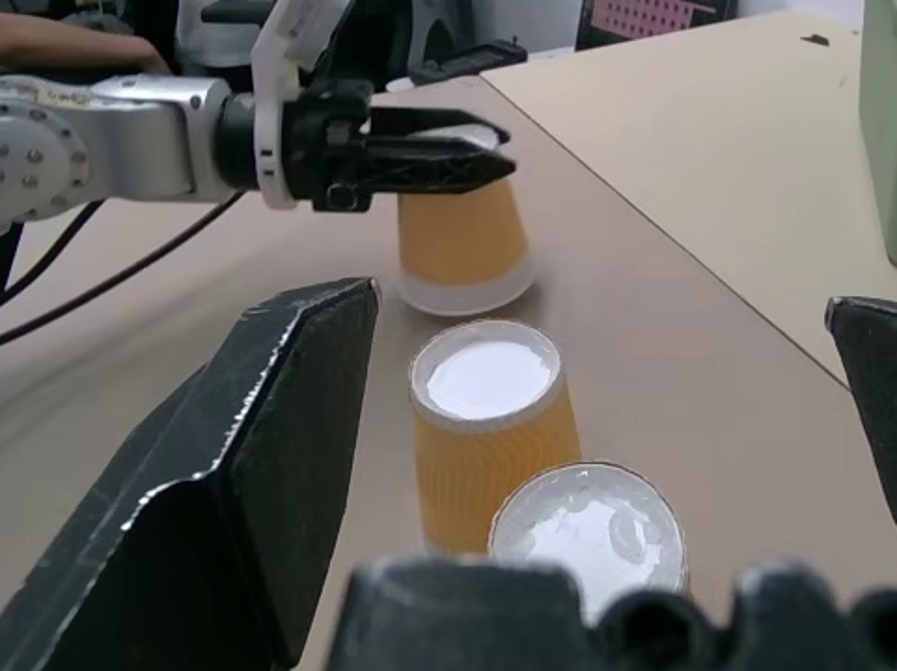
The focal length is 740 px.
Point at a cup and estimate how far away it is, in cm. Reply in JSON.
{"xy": [493, 407], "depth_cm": 24.4}
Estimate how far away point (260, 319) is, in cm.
7.5
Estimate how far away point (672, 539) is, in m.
0.195
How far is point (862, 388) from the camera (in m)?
0.093
